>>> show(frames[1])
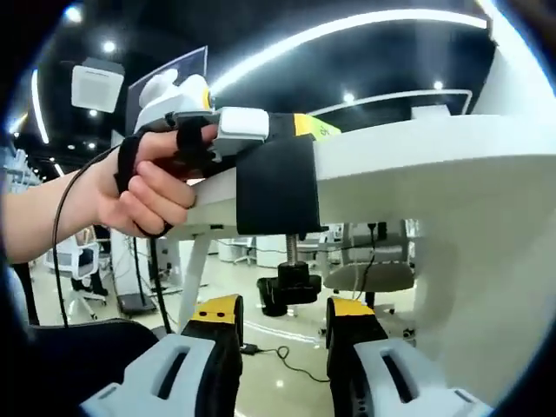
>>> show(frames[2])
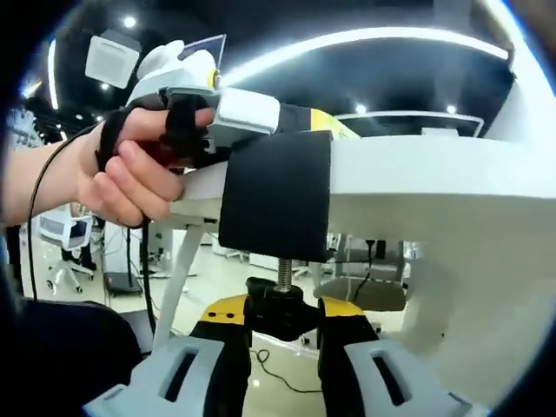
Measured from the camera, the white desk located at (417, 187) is 5.3 centimetres away.
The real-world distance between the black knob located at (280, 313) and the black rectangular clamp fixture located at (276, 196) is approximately 6.5 centimetres.
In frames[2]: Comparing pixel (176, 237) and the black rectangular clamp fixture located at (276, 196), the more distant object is pixel (176, 237).
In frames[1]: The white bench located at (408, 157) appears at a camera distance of 7.0 centimetres.
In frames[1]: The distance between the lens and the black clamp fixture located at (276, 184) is 9.7 centimetres.
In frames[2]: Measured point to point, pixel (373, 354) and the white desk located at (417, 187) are 6.4 centimetres apart.
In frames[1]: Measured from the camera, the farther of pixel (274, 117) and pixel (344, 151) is pixel (274, 117).
